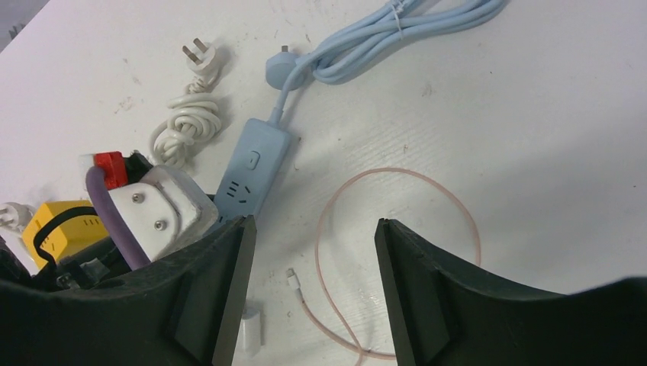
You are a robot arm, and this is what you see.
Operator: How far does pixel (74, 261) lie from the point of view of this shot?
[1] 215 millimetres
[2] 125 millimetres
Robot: [1] 215 millimetres
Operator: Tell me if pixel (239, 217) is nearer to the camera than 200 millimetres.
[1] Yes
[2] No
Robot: [1] Yes
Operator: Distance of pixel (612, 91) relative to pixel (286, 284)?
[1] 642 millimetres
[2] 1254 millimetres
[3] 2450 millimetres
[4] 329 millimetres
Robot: [4] 329 millimetres
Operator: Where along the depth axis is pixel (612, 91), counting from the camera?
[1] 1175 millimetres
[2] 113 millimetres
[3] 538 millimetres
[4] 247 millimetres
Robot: [4] 247 millimetres
